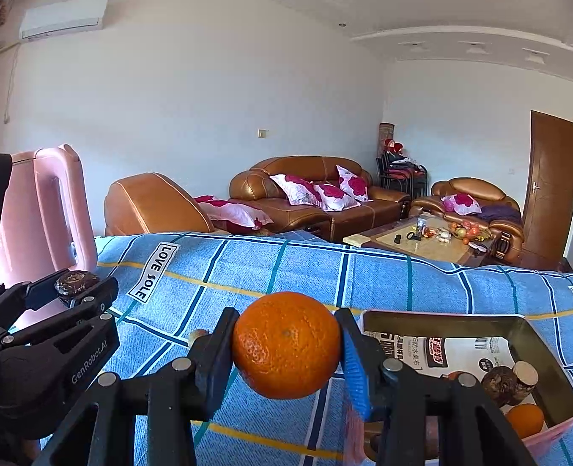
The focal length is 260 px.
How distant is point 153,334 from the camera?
23.7 centimetres

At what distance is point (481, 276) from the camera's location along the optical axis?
261mm

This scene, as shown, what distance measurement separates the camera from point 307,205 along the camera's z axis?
85.56 inches

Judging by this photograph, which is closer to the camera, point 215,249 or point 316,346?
point 316,346

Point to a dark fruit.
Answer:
(500, 383)

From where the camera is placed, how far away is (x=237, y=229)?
4.499 feet

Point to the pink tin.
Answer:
(539,359)

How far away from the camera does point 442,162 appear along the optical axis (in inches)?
137.28

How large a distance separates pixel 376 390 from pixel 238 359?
5.3 centimetres

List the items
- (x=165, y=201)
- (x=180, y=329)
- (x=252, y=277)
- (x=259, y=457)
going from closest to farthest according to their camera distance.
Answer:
(x=259, y=457), (x=180, y=329), (x=252, y=277), (x=165, y=201)

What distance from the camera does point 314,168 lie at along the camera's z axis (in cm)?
286.8

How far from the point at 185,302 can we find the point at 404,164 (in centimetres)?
389.4

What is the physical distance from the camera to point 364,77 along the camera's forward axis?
3560 mm

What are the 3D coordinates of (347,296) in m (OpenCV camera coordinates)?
(0.067, 0.069, 0.273)

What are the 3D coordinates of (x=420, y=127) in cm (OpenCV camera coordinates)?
(220.9, -177.5, 364.1)

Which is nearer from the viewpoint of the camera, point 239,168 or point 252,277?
point 252,277

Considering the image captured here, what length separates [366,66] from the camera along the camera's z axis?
3.533 meters

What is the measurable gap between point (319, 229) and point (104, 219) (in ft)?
5.919

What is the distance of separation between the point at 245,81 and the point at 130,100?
3.877 ft
